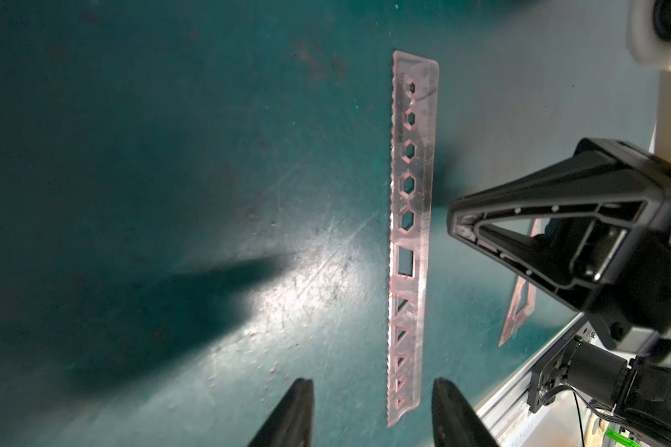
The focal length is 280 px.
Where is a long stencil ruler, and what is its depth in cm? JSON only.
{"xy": [415, 71], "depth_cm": 13.7}
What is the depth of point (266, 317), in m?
0.117
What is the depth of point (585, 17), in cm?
23.3
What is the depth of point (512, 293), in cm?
26.1
